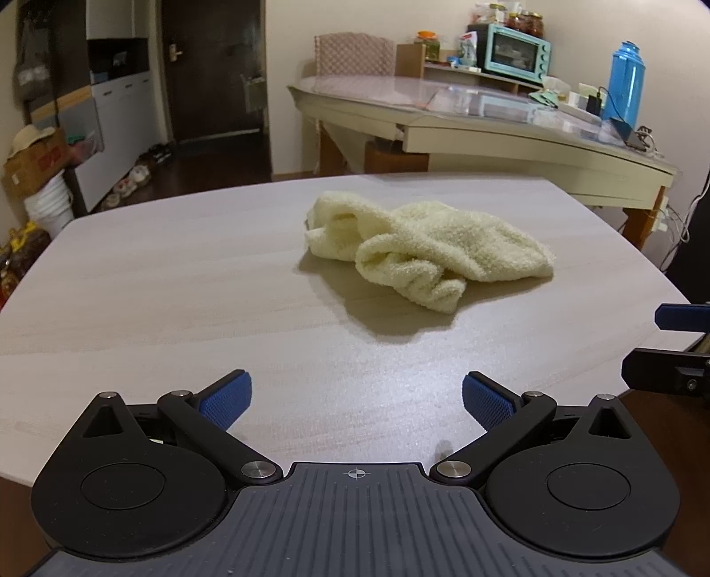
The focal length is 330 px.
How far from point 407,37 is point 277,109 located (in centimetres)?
85.1

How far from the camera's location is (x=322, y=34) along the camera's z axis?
4.533 feet

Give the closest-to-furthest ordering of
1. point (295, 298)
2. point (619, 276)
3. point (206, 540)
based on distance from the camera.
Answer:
point (206, 540) < point (295, 298) < point (619, 276)

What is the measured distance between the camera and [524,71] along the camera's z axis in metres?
1.400

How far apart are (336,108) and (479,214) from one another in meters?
0.360

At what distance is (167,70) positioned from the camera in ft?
7.572

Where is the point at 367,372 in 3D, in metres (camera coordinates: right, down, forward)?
(0.008, 0.049, 0.200)

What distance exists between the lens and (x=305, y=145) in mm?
1821

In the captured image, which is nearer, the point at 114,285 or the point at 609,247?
the point at 114,285

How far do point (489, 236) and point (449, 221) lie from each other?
1.59 inches

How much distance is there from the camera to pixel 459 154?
1.563ft

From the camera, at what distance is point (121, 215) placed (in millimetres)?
364

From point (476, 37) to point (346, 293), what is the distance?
186.1 centimetres

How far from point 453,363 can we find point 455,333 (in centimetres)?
2.8

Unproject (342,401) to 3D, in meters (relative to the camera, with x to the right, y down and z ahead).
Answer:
(-0.007, 0.062, 0.183)

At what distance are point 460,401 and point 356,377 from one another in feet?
0.212

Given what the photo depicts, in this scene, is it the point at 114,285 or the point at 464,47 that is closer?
the point at 114,285

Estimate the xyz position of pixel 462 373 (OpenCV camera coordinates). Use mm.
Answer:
(68, 52, 199)

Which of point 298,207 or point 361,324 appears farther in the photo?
point 298,207

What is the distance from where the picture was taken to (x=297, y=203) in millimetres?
373

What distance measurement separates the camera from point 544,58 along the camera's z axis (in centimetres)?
131.6

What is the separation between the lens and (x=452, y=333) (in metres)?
0.225

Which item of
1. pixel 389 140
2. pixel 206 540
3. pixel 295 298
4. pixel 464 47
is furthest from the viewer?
pixel 464 47
